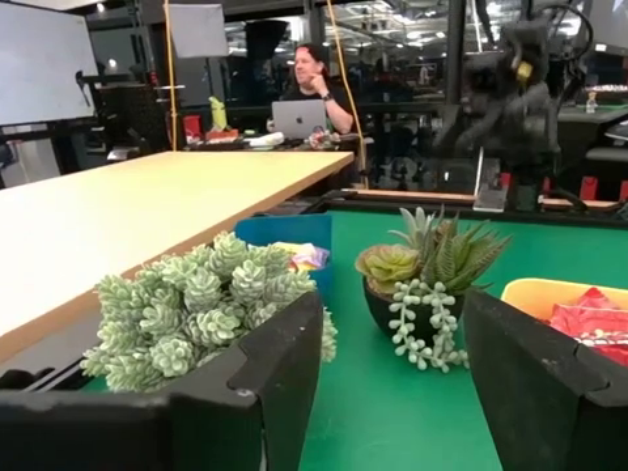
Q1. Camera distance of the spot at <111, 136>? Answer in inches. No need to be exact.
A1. The camera is separated from the spot at <111, 136> by 108 inches.

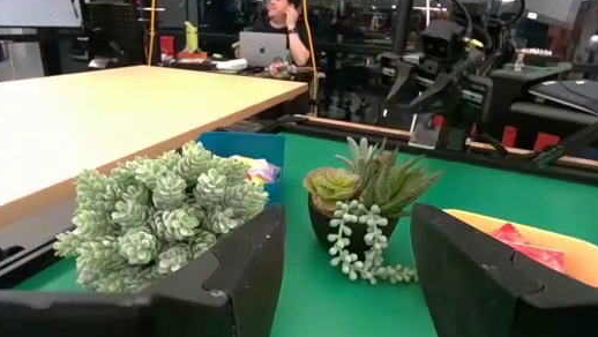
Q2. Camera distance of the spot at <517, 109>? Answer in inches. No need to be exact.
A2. The camera is separated from the spot at <517, 109> by 39 inches.

